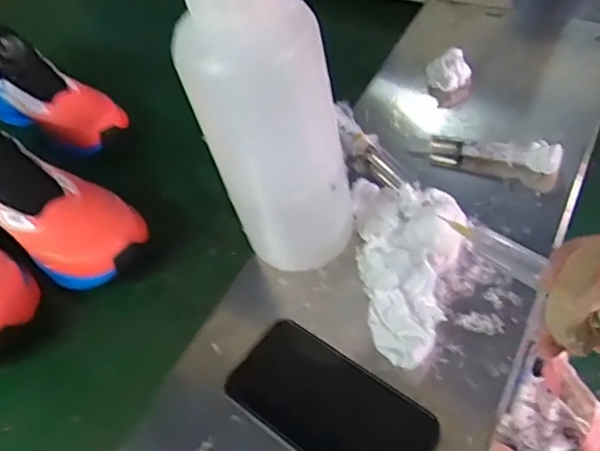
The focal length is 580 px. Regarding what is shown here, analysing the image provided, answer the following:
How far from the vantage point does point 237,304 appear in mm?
500

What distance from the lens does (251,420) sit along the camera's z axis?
16.52 inches

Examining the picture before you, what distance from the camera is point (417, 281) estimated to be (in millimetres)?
427

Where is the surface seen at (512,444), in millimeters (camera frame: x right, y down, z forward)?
(174, 180, 473)

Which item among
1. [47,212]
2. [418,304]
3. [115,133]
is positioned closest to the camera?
[418,304]

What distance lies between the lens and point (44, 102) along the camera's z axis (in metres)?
0.66

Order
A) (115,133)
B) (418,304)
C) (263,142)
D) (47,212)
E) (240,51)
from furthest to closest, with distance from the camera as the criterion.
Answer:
(115,133)
(47,212)
(418,304)
(263,142)
(240,51)

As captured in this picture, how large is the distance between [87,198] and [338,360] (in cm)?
29.5

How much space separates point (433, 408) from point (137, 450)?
21.5 centimetres

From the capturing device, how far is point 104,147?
0.66m

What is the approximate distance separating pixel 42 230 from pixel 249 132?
0.861 feet

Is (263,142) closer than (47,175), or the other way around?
(263,142)

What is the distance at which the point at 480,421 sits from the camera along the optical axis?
1.295 feet

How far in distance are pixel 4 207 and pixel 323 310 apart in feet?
1.01

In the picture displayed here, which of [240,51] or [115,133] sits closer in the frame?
[240,51]

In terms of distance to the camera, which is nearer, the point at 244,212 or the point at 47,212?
the point at 244,212

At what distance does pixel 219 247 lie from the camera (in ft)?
1.86

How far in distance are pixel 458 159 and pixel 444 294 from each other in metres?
0.16

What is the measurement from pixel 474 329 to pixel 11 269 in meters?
0.42

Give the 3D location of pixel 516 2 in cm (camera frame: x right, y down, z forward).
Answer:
(35.7, -36.7, 93.0)

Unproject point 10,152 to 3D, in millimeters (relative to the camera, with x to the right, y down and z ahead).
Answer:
(-275, -70, 570)

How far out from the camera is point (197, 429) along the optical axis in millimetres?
431

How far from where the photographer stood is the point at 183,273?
560 millimetres
